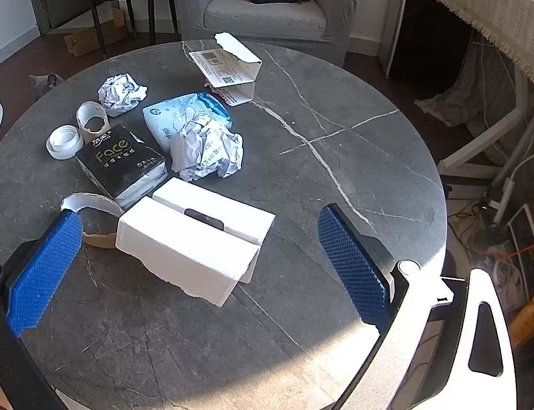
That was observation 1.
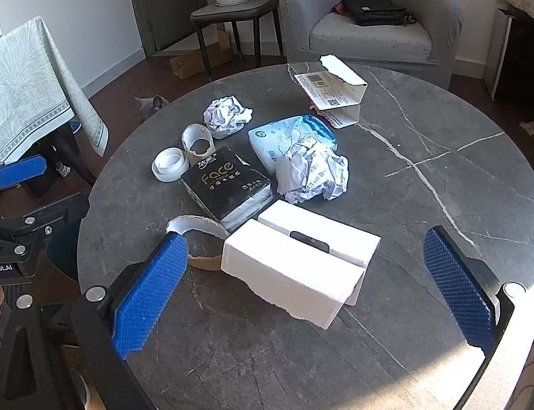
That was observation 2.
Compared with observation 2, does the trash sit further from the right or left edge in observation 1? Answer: right
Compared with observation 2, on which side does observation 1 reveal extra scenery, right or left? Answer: right
